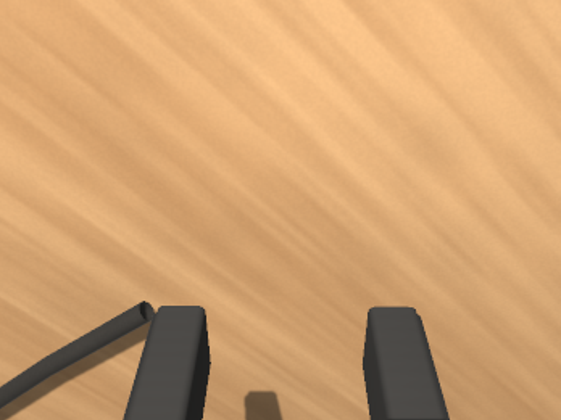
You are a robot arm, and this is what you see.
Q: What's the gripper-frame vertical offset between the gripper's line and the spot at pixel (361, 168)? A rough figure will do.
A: up 11 mm
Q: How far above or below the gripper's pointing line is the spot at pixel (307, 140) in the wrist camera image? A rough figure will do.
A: up 18 mm
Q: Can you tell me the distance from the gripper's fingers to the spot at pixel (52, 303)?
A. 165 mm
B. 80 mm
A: B. 80 mm
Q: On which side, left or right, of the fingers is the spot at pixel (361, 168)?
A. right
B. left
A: A. right
